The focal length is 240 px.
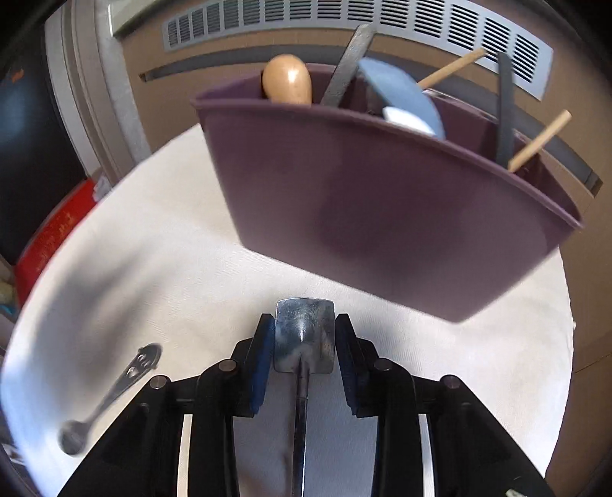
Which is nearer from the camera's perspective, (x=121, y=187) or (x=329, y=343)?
(x=329, y=343)

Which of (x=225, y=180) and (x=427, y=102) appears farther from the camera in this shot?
(x=225, y=180)

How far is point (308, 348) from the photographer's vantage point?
109mm

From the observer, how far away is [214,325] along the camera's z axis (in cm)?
13.0

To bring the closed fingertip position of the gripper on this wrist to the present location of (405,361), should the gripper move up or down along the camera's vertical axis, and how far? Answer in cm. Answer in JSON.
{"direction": "down", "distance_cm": 2.2}

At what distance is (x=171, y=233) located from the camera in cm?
17.0

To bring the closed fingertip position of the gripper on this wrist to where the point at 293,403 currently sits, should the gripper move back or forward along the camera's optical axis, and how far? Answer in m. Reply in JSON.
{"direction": "back", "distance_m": 0.023}

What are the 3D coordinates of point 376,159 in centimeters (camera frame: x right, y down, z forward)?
(2.5, -3.5, 7.4)

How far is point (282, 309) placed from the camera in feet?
0.386

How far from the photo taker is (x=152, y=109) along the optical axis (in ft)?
1.276

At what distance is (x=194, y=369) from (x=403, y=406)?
0.111 meters

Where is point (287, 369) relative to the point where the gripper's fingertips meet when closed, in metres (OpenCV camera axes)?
(-0.010, 0.018, -0.021)

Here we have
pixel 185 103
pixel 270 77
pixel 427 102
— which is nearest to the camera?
pixel 427 102

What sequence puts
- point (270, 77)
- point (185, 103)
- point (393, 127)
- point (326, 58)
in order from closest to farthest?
point (393, 127), point (270, 77), point (326, 58), point (185, 103)

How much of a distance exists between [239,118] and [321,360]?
0.116m

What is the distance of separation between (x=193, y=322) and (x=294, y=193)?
0.097m

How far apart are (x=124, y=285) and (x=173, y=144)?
22.6 centimetres

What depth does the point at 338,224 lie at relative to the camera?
0.110m

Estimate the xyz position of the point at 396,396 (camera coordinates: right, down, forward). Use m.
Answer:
(0.029, 0.043, 0.061)

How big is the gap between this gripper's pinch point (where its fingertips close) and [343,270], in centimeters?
3.8

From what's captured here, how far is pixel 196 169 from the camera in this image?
0.221 metres

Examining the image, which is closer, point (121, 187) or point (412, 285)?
point (412, 285)

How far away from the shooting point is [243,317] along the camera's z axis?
5.25 inches

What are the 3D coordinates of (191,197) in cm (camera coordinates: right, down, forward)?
(-10.5, -5.8, 19.4)

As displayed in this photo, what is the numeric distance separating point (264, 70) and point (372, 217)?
0.374ft

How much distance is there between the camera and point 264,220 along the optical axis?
0.432 feet
